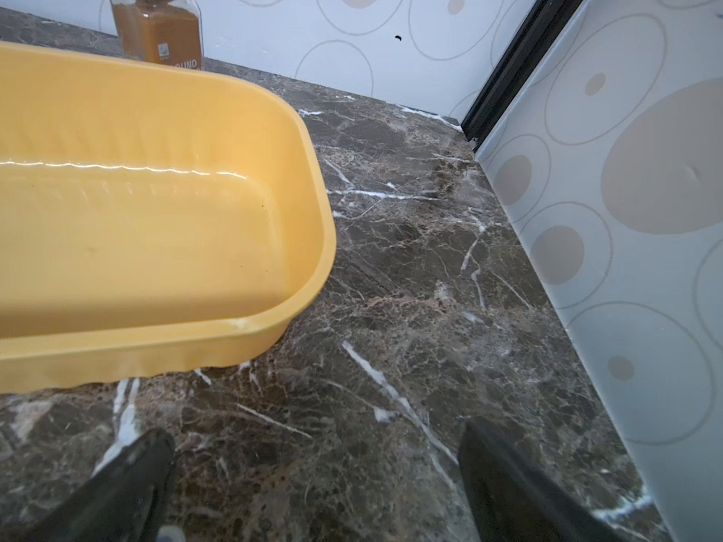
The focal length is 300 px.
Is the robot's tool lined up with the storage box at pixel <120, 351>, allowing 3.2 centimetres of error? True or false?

false

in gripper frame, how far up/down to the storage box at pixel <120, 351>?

up 2.3 centimetres

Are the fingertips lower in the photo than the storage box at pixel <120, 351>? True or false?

true

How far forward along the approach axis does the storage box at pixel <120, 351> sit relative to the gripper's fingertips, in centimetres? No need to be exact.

1 centimetre

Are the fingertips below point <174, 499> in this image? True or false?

false

